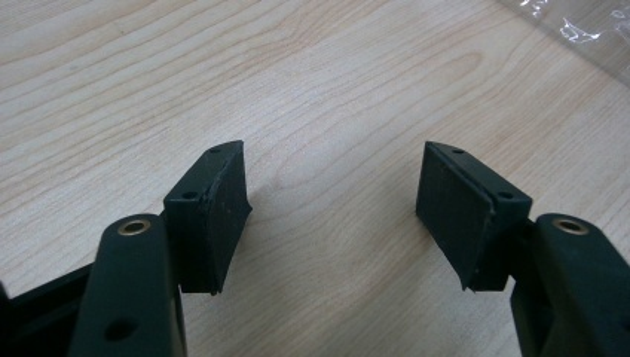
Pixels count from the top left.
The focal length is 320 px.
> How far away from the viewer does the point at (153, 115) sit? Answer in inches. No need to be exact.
5 in
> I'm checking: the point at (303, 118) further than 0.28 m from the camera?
No
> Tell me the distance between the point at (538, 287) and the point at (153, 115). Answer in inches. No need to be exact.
5 in
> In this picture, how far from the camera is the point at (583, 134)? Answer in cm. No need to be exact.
12 cm
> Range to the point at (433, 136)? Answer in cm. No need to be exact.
12 cm
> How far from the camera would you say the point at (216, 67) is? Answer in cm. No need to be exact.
13 cm
